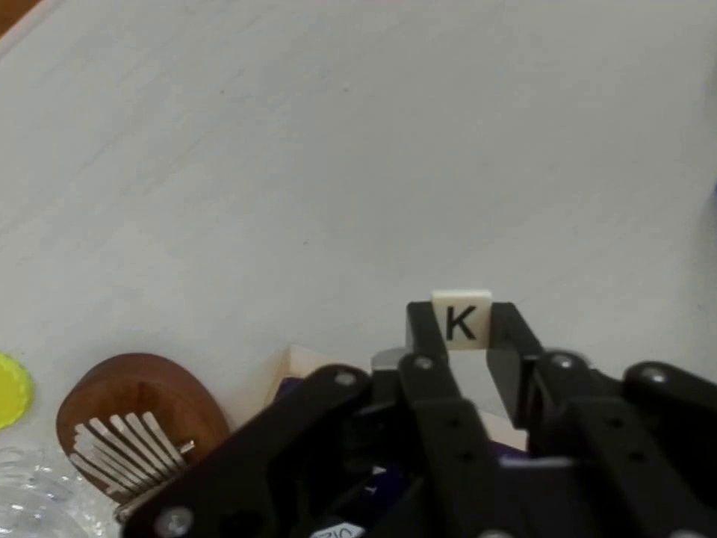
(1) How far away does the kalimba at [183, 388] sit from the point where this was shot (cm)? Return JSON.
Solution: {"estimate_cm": 19.6}
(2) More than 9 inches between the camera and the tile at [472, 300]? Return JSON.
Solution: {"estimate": false}
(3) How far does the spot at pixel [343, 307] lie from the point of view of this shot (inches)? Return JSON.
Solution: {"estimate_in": 8.0}
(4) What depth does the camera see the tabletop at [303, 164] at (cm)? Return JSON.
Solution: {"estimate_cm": 18.4}
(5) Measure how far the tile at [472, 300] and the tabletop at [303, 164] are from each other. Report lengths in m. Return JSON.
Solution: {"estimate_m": 0.071}
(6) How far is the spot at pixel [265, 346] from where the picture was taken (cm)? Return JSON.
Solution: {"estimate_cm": 20.6}
